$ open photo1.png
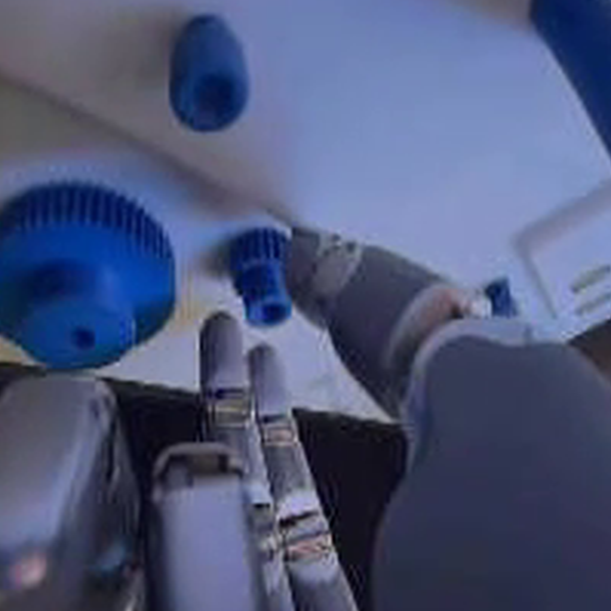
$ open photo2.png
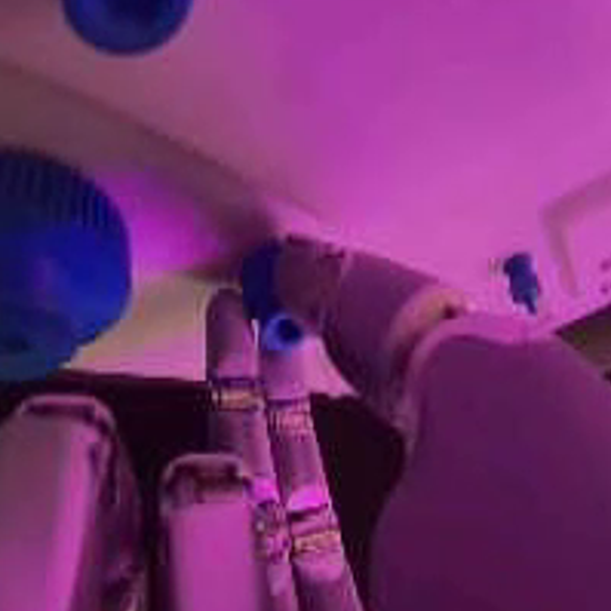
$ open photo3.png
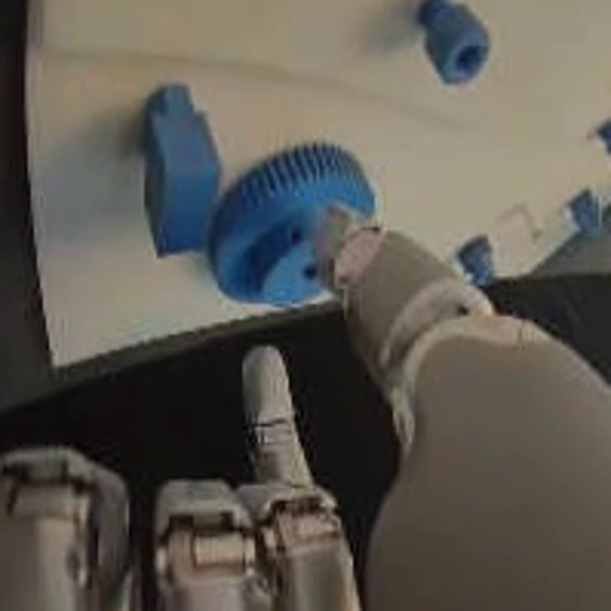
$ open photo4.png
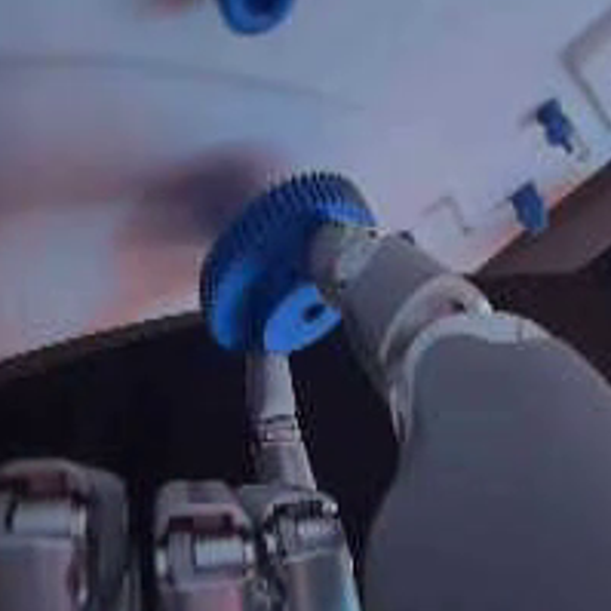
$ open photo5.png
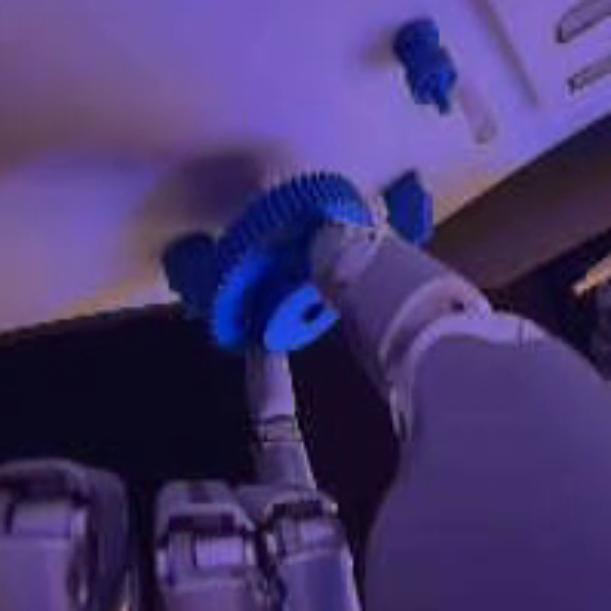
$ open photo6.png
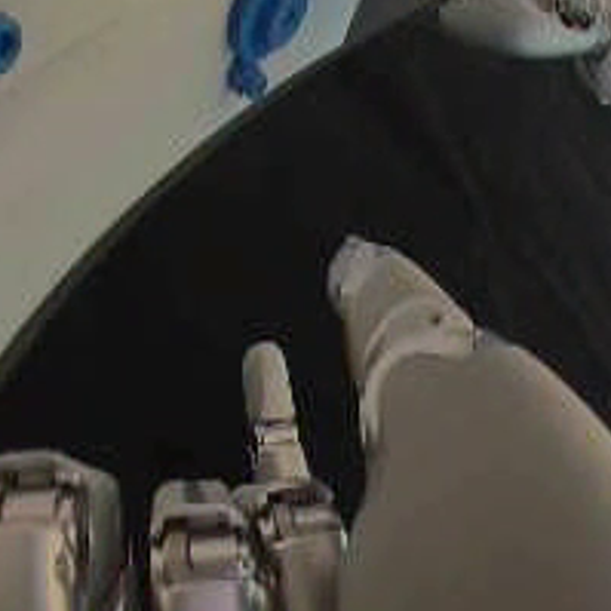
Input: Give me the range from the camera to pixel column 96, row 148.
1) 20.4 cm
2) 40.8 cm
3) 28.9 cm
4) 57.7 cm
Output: 1
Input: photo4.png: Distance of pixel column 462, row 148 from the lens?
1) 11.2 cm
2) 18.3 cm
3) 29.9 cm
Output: 2
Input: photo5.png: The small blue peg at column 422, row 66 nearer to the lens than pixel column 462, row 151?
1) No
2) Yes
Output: 2
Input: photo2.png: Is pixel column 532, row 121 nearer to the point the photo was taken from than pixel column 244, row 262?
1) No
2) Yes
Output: 2
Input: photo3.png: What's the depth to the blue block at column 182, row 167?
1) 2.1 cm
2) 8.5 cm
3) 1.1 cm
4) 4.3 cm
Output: 2
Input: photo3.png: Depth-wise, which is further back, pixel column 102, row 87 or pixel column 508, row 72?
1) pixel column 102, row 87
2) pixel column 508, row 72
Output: 2
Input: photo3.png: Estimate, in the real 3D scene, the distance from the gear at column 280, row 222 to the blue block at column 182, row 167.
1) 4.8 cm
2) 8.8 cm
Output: 1
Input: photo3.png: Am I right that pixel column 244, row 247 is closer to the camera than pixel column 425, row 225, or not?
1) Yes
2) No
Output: 1
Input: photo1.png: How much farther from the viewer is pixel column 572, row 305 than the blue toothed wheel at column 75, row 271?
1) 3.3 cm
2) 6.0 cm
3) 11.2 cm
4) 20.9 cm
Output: 3
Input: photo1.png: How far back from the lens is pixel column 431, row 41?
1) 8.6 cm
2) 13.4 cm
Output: 1
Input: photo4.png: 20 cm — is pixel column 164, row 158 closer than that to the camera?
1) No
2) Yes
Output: 2
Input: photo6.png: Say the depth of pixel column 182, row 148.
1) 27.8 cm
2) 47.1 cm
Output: 1
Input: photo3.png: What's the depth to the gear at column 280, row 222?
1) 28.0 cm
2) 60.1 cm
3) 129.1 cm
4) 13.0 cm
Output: 4
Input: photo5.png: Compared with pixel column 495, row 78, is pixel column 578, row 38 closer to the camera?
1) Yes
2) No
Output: 1
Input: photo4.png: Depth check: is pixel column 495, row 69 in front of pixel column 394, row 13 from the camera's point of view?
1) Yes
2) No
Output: 2
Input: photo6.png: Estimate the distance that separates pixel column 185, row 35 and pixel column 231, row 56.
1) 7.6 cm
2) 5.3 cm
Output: 2
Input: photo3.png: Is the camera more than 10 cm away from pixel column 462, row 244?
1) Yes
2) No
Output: 1
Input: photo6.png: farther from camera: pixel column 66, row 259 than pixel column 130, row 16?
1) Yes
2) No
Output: 1
